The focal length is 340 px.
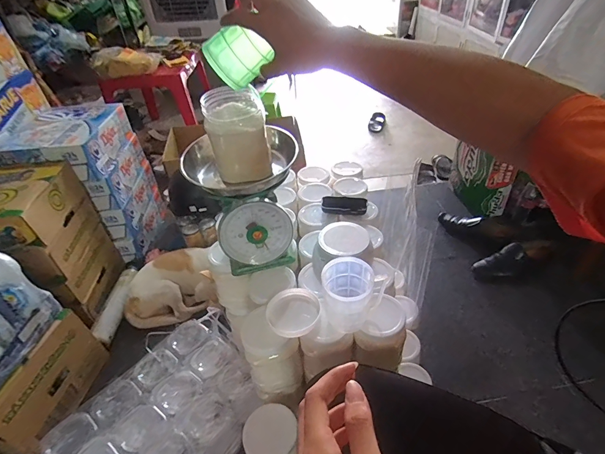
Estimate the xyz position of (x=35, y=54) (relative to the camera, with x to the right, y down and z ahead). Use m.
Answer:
(-1.457, -0.951, 2.033)

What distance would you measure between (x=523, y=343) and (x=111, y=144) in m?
1.456

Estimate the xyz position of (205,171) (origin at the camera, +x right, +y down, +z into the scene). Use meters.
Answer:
(-0.165, -0.097, 0.618)

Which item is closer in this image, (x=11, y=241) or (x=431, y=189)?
(x=11, y=241)

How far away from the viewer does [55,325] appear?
88.7 centimetres

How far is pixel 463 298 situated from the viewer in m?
1.106

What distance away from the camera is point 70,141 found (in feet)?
3.534

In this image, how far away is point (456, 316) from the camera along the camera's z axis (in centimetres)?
105.1

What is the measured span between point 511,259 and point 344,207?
0.745 m

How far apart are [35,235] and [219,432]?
65.0 centimetres

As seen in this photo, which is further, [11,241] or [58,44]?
[58,44]

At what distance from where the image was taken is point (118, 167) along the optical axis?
4.117 feet

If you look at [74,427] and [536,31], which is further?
[536,31]

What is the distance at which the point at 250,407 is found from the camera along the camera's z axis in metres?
0.813

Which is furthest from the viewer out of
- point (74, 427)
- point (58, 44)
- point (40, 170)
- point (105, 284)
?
point (58, 44)

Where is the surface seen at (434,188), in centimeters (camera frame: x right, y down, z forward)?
(67.2, -19.2, 168.9)

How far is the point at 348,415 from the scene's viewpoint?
26.3cm

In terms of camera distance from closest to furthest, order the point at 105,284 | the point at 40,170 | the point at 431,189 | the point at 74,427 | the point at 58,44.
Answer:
the point at 74,427 < the point at 40,170 < the point at 105,284 < the point at 431,189 < the point at 58,44

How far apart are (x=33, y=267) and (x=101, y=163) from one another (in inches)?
14.59

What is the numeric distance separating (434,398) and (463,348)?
2.012 ft

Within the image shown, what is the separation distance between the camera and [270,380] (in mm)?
632

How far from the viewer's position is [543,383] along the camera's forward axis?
0.863 metres
